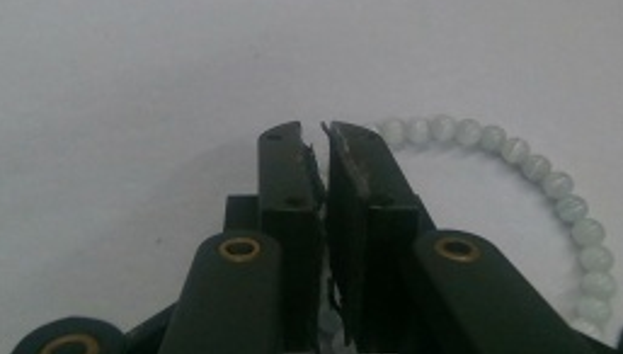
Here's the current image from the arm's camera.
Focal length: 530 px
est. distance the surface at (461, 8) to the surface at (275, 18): 0.05 m
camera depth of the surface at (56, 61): 0.12 m
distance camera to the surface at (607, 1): 0.16 m
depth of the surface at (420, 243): 0.08 m
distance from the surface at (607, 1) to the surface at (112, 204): 0.15 m
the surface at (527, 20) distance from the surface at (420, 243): 0.10 m
